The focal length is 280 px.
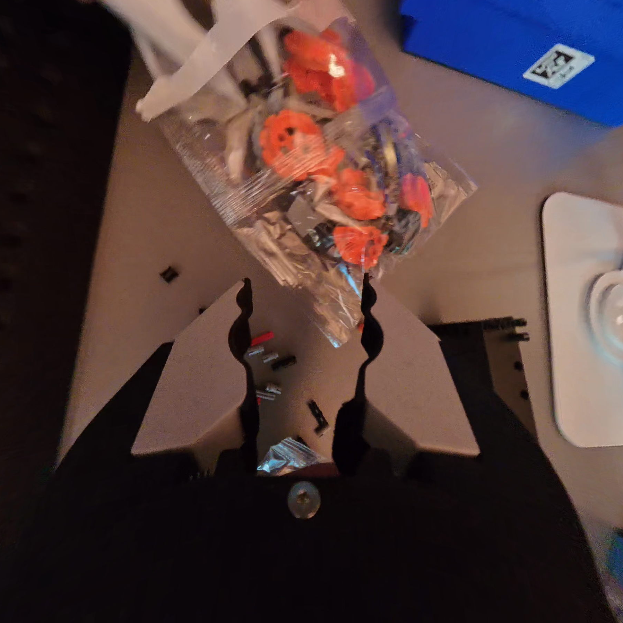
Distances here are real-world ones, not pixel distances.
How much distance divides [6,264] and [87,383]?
2.70 inches

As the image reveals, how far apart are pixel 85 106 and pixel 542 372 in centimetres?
37.2

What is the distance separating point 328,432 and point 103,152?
219 mm

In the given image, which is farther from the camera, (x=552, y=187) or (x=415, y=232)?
(x=552, y=187)

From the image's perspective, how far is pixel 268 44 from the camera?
0.418 ft

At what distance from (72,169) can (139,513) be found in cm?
17.9

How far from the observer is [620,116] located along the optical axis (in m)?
0.287

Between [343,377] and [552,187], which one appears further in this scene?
[552,187]

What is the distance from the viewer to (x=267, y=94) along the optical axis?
131 millimetres

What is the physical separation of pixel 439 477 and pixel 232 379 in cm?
5.4

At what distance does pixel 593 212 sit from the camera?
0.901 ft

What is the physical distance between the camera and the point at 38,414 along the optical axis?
0.134 metres

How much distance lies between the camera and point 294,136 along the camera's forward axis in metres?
0.134

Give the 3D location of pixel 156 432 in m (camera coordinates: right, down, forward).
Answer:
(-0.035, 0.028, 0.064)

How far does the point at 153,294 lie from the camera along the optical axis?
0.165 metres

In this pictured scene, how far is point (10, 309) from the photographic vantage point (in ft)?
0.425

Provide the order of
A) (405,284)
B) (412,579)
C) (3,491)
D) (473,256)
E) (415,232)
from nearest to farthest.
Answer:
(412,579) < (3,491) < (415,232) < (405,284) < (473,256)

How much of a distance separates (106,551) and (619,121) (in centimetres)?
49.4

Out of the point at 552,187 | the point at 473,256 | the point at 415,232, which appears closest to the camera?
the point at 415,232

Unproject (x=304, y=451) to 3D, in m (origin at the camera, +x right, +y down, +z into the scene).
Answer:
(-0.004, 0.085, 0.171)

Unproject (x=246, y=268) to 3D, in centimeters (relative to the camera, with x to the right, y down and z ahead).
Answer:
(-4.2, -2.8, 18.2)

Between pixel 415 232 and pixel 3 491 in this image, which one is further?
pixel 415 232

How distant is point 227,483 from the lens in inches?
2.04
